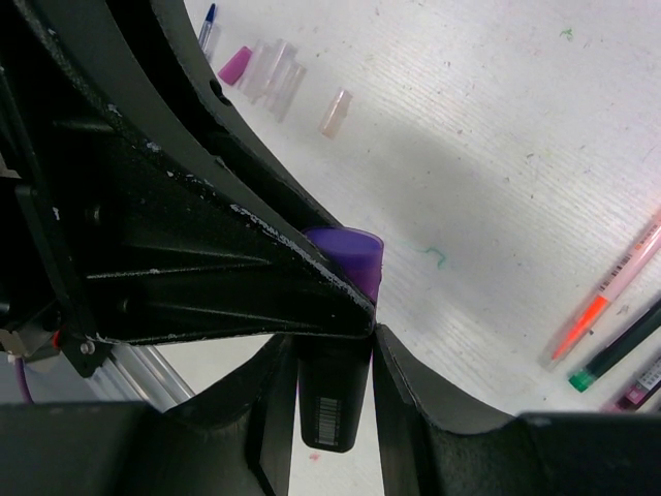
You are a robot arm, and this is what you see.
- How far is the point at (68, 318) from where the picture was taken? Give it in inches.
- 4.4 in
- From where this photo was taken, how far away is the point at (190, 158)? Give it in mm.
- 98 mm
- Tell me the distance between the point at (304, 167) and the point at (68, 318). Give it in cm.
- 21.0 cm
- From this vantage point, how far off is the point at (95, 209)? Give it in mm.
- 103 mm
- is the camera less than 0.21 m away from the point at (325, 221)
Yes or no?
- yes
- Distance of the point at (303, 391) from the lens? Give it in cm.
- 14.9 cm
